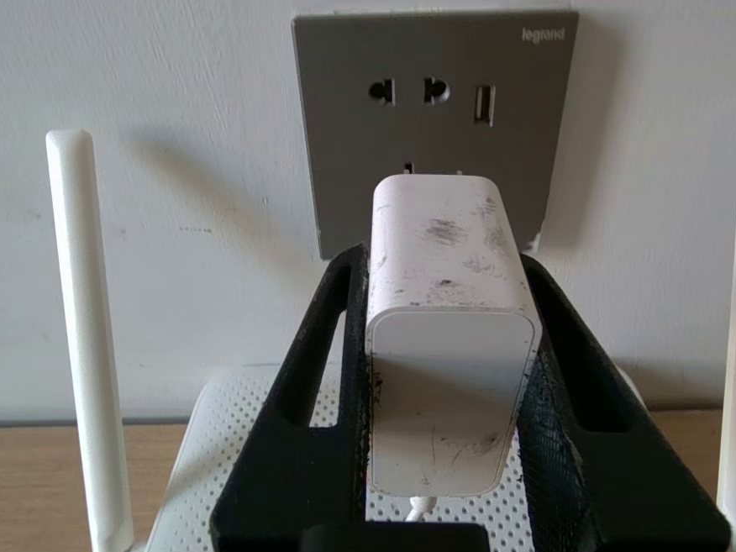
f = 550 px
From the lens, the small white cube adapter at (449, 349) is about 9.7cm away.
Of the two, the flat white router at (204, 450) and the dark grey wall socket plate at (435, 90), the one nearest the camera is the dark grey wall socket plate.
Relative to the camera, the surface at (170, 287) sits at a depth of 23.5cm.
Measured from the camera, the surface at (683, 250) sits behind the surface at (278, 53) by 4.1cm.
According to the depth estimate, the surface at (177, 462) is 22.1cm from the camera.
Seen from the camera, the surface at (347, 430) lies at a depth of 8.2cm.
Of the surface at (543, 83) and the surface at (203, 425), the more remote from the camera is the surface at (203, 425).
